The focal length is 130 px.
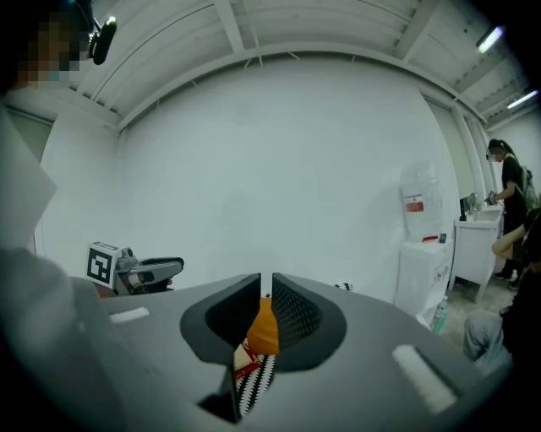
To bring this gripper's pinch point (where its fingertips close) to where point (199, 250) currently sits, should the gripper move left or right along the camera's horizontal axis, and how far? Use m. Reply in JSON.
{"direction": "left", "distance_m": 0.546}

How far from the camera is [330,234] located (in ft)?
2.755

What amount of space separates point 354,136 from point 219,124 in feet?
3.837

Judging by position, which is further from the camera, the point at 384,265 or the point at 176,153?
the point at 176,153

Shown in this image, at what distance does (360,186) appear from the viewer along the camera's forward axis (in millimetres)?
817

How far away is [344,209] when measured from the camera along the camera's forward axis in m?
0.833

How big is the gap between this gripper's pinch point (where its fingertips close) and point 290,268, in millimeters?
835

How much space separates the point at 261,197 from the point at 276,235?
0.294m

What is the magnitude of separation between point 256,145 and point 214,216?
64.1 cm

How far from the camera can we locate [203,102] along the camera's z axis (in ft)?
3.392

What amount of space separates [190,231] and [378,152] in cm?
165.0

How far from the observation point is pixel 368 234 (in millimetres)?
796

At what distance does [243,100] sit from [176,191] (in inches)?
41.72

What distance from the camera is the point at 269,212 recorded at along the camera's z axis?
2.921ft

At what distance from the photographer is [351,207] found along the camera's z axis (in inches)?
32.51

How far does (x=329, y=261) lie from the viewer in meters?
0.831

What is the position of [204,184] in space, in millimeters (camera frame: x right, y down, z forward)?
(-523, -236, 950)

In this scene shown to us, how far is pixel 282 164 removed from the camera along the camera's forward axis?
903 millimetres

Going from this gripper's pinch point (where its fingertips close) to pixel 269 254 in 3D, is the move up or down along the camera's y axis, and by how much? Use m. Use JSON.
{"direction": "down", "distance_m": 0.233}

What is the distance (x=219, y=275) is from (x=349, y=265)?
38.39 inches

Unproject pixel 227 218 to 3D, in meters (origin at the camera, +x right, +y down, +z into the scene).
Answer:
(-0.305, 0.033, 0.913)

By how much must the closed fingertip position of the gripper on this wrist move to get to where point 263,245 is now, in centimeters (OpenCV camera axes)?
(-3.5, 17.4, 77.3)

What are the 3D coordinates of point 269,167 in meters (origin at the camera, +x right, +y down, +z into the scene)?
(-0.001, -0.342, 0.912)
